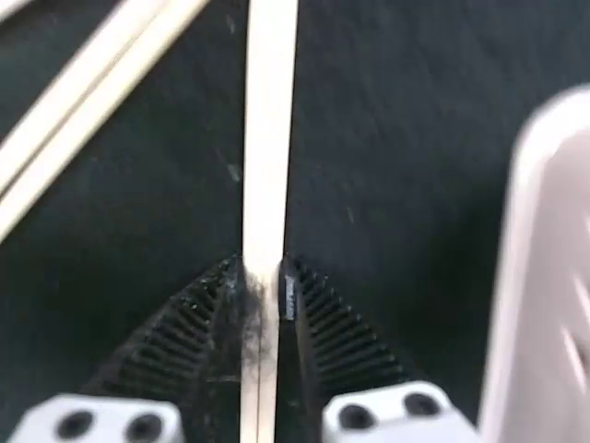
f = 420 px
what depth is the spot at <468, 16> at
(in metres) 0.108 m
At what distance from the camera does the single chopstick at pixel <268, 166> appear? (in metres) 0.117 m
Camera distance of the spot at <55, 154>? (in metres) 0.114 m
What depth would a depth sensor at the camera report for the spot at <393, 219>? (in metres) 0.125 m
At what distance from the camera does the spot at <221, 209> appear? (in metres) 0.120 m
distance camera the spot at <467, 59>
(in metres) 0.111 m
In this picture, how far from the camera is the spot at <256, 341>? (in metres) 0.130 m
